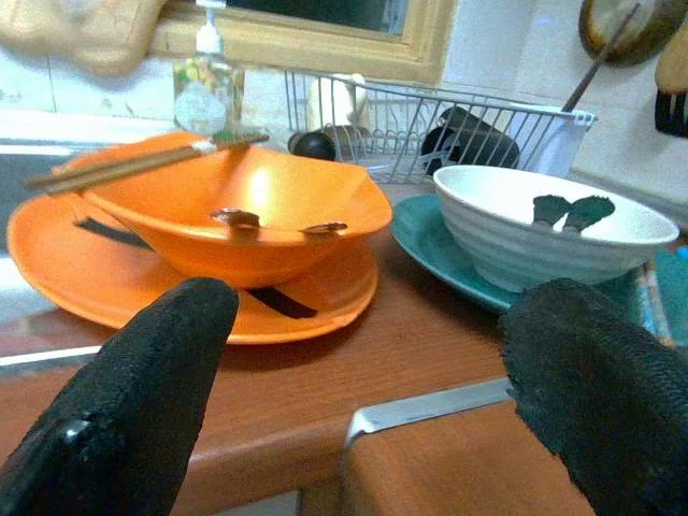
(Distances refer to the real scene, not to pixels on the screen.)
The point at (631, 472) to the point at (6, 96), how far?
roughly 70.6 centimeters
Depth of the point at (478, 292) from the viewer?
roughly 24.5 centimeters
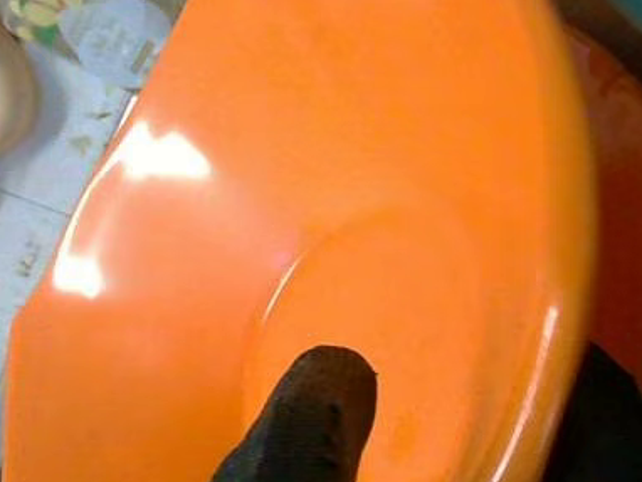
The point at (178, 42) to the point at (378, 340), how far?
roughly 11.0 centimeters
Depth of the point at (237, 459) from the viewer?
roughly 7.0 centimeters
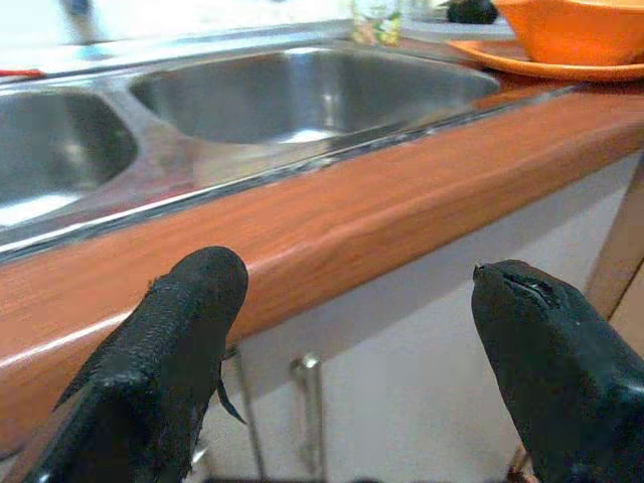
The point at (250, 263) to the point at (531, 435), how far?
roughly 9.8 centimeters
Depth of the point at (531, 435) from the viewer?
roughly 7.4 centimeters
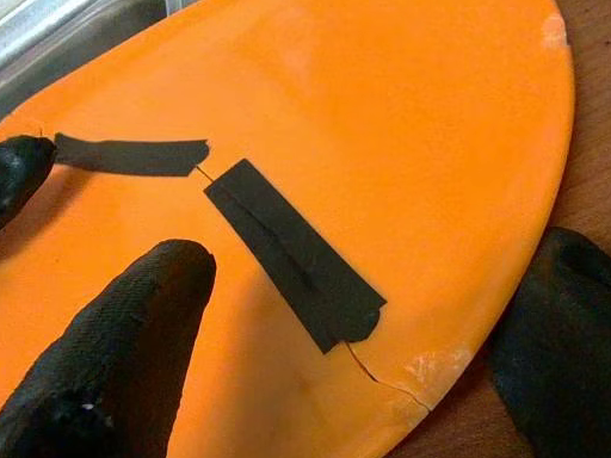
The point at (343, 259) to the point at (407, 262), how far?
roughly 1.7 centimeters
Depth of the point at (474, 180) from the viewer?
roughly 10.8 centimeters
